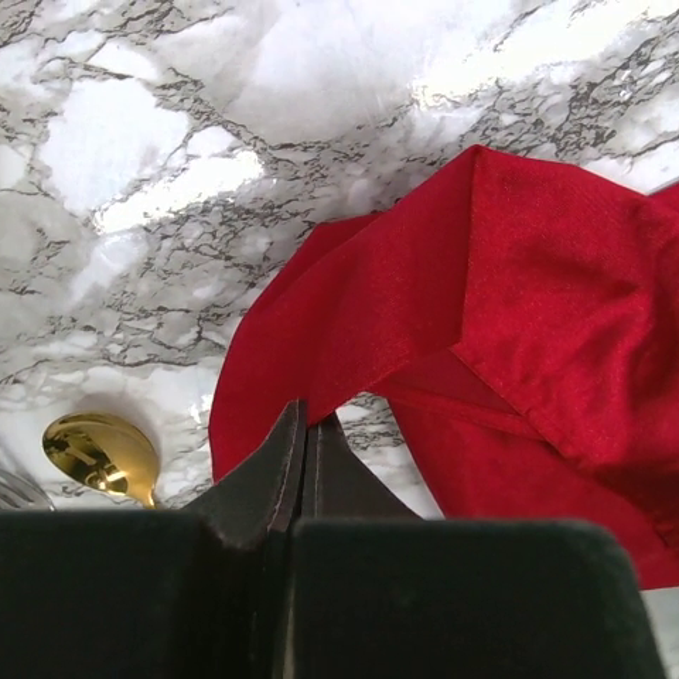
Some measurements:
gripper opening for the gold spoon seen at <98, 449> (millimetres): 32
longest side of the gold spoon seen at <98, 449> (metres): 0.050
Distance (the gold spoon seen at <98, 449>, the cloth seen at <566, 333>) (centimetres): 20.1
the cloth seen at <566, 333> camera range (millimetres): 236
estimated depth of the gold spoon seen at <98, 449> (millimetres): 222
